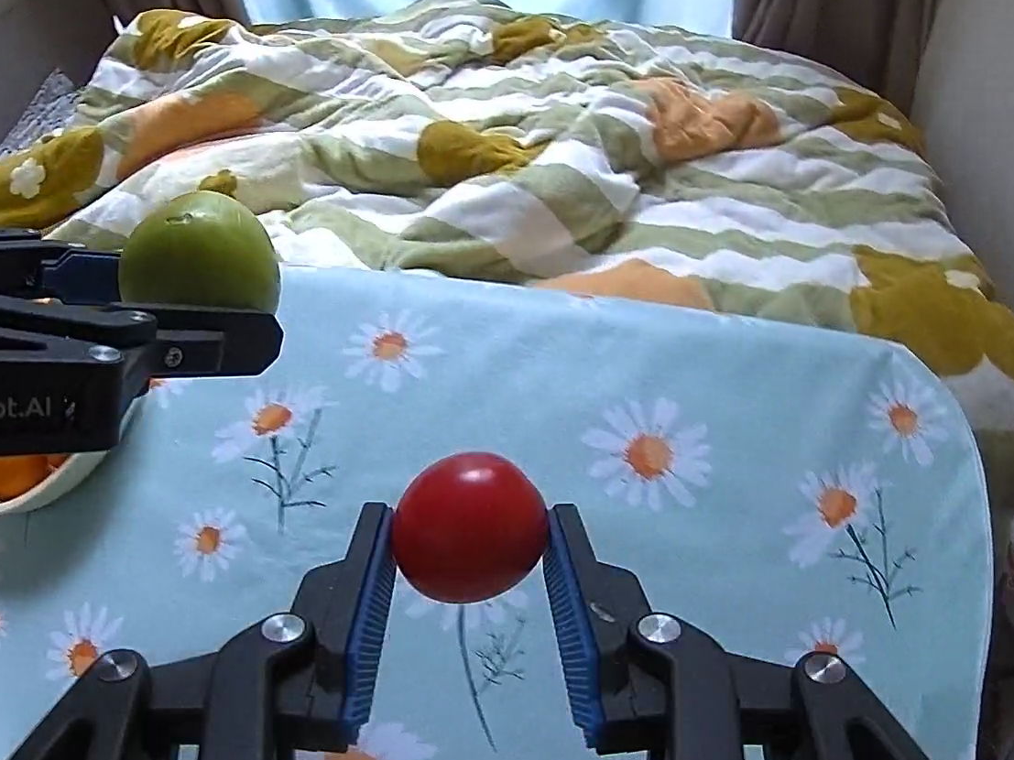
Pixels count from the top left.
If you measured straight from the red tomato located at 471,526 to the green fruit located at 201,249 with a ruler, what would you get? 0.105 m
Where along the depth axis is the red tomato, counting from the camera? 0.108 m
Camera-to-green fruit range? 0.142 m
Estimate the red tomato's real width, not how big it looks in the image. 0.033 m
